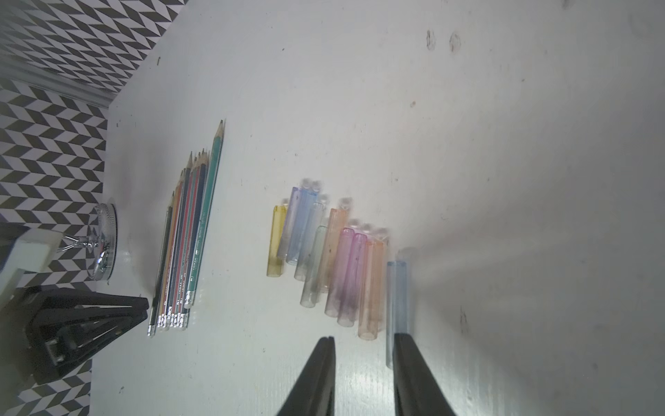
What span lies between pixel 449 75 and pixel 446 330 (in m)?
0.11

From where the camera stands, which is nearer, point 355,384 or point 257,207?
point 355,384

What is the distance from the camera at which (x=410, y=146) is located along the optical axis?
12.1 centimetres

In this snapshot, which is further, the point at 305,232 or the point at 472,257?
the point at 305,232

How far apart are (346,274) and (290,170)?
86mm

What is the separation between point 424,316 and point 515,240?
50mm

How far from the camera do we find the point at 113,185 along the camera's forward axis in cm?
50.4

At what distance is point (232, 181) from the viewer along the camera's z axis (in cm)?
22.2

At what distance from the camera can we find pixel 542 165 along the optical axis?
9.0cm

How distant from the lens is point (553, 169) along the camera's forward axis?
0.288ft

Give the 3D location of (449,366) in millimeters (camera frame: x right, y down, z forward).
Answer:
(43, 61, 102)

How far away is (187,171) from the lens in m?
0.28

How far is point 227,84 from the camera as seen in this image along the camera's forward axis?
0.795 feet

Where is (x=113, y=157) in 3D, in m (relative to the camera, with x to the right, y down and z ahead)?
(-0.530, -0.126, 0.517)

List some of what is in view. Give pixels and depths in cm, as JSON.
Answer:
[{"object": "pale blue cover", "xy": [395, 299], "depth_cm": 11.8}]

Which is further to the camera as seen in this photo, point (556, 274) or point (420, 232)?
point (420, 232)

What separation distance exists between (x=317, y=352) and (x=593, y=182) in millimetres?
113

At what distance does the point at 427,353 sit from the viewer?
0.11m
